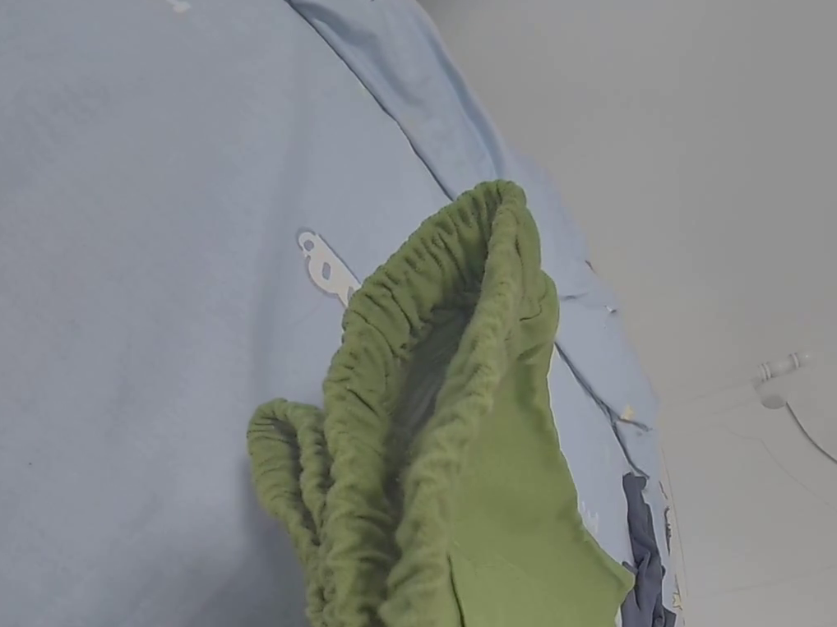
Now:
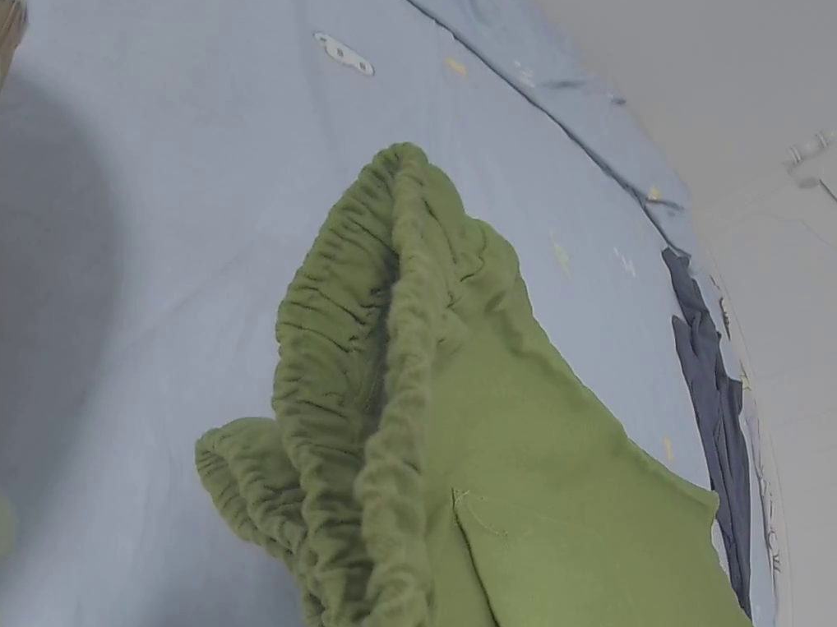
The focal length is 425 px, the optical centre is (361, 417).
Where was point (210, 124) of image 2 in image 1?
[49, 464]
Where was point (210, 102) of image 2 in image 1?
[63, 406]
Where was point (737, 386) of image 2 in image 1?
[670, 618]
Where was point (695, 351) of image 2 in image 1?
[637, 598]
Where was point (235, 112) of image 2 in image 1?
[104, 428]
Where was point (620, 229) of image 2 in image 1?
[589, 471]
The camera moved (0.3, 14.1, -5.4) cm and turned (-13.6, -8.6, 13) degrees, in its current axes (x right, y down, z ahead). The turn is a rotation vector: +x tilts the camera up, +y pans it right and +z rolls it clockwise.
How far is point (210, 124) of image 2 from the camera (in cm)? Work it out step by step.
In image 1: (49, 464)
Lens distortion: too large to triangulate
Depth by eye ≈ 16.7 cm
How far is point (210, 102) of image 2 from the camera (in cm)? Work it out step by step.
In image 1: (63, 406)
Lens distortion: too large to triangulate
Depth by eye ≈ 17.0 cm
